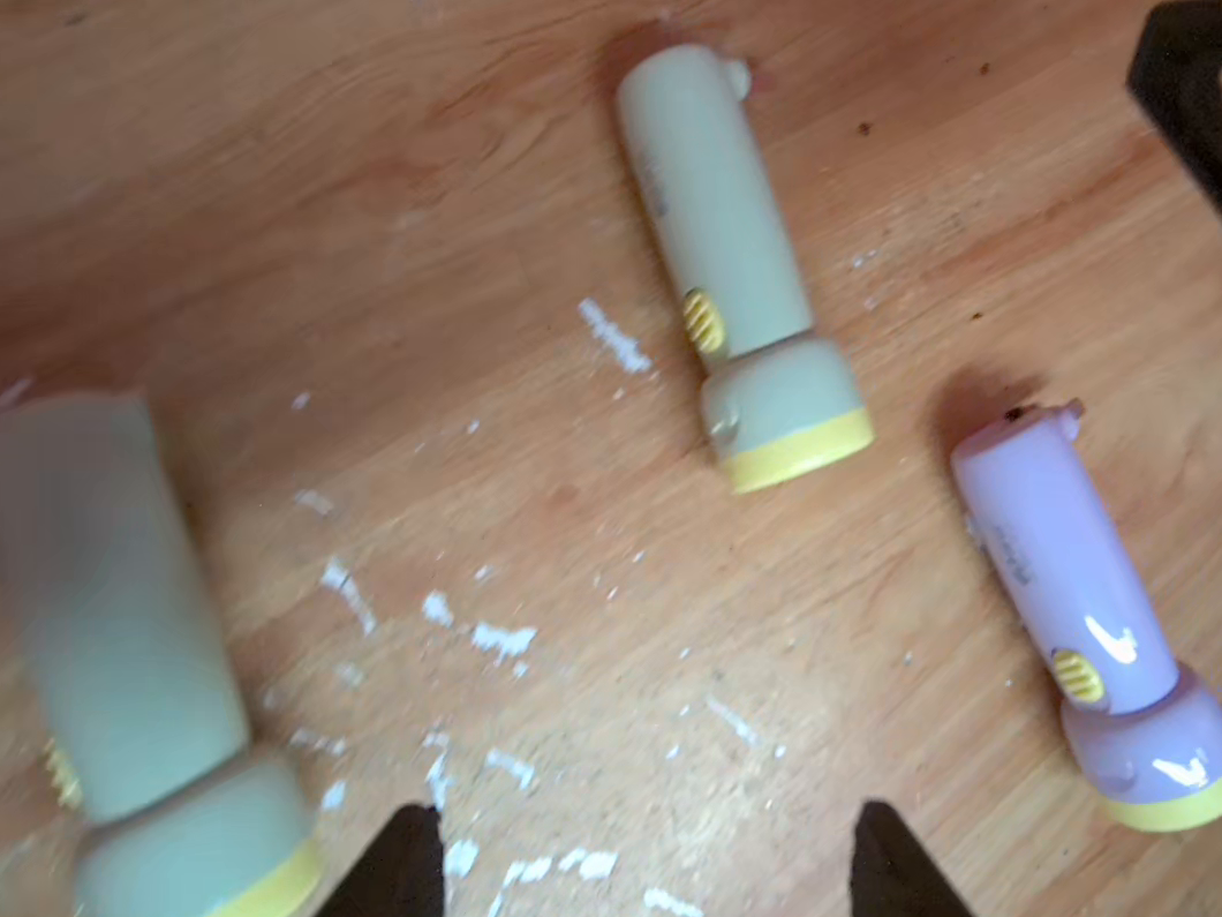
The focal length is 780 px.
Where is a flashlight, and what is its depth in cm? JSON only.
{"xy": [784, 407], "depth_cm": 21.1}
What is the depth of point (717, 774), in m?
0.235
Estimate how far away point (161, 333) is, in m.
0.207
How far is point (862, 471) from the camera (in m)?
0.261
